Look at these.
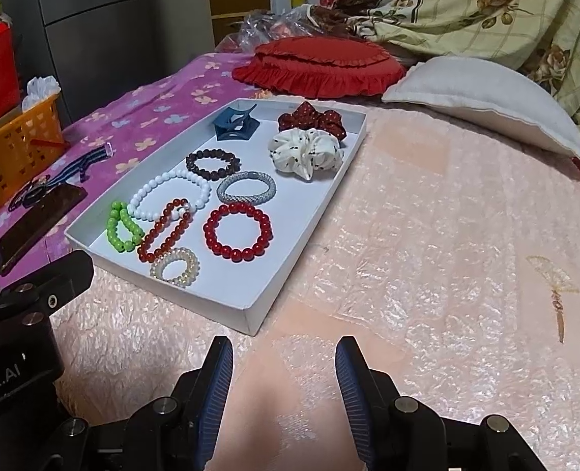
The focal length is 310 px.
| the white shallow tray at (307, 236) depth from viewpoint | 26 centimeters. |
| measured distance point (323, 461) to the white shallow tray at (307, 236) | 17 centimeters. |
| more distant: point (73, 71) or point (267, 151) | Point (73, 71). |
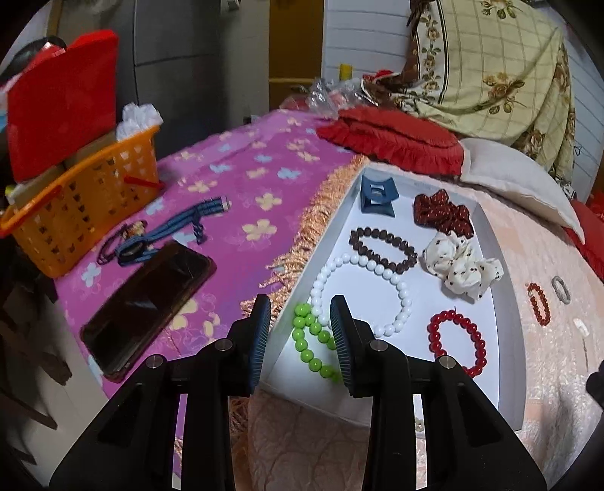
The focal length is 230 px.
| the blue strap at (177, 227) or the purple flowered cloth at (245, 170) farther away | The purple flowered cloth. |
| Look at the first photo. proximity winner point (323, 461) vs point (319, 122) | Point (323, 461). |
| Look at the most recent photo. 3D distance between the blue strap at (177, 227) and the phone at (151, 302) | 12 centimeters. |
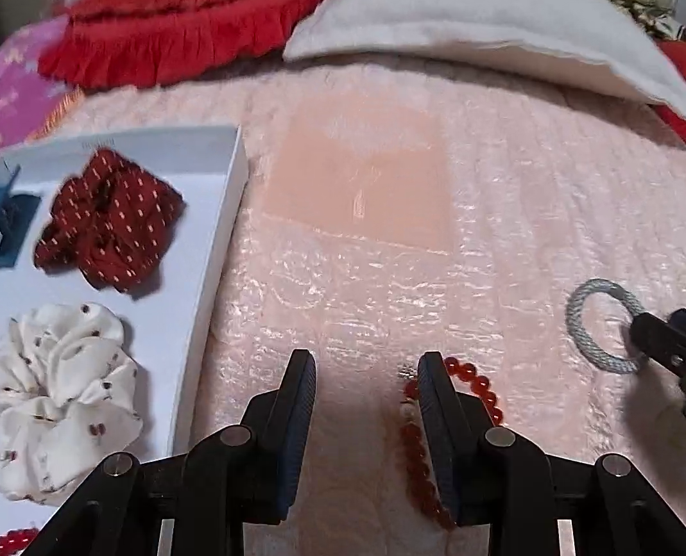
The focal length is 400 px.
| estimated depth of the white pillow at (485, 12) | 26 centimeters. |
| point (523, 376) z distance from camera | 16 centimeters. |
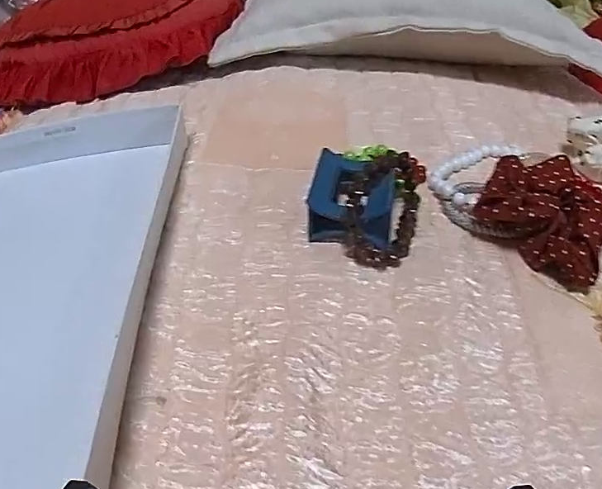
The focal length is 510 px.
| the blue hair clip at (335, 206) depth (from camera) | 28 centimeters. |
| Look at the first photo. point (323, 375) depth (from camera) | 18 centimeters. |
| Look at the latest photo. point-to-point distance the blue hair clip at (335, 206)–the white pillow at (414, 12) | 30 centimeters. |
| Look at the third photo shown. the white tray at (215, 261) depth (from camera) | 17 centimeters. |
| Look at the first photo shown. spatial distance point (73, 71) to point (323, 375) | 137 centimeters. |
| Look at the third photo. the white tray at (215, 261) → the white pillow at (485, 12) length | 30 centimeters. |
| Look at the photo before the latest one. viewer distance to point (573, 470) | 7 centimeters. |
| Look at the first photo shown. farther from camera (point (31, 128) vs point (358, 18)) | Point (358, 18). |
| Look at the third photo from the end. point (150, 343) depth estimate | 16 centimeters. |
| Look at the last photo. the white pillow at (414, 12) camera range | 46 centimeters. |
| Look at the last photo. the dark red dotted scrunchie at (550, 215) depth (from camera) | 27 centimeters. |
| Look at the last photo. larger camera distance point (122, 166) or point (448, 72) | Point (448, 72). |
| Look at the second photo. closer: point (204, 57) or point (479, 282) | Point (479, 282). |
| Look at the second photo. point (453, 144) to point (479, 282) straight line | 40 centimeters. |
